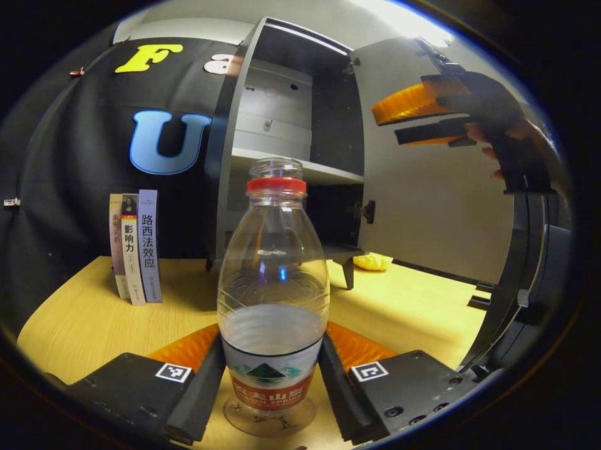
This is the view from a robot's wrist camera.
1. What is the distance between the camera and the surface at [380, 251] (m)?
0.453 m.
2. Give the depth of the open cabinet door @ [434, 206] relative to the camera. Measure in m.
0.339 m.
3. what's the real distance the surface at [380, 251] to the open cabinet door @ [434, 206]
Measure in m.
0.179 m.
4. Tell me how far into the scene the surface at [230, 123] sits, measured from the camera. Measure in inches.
11.4 in.
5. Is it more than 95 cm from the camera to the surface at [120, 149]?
No.
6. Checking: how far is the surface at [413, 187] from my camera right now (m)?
0.379 m.
